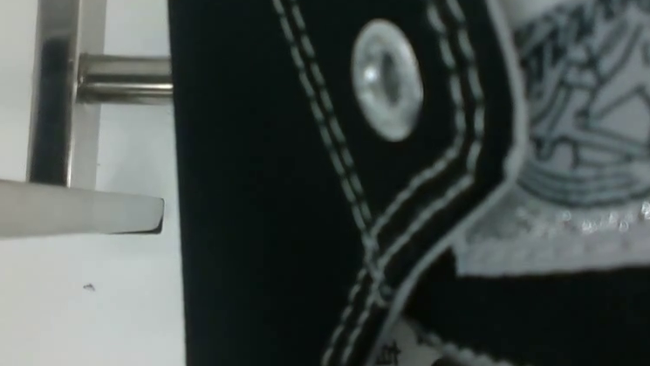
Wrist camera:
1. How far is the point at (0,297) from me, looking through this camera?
The depth is 254 millimeters.
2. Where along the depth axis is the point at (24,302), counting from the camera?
Roughly 254 millimeters from the viewpoint.
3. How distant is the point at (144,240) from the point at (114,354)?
Close to 36 millimeters.
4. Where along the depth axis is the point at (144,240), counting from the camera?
That's 254 millimeters.
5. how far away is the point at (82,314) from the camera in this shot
Close to 253 millimeters.
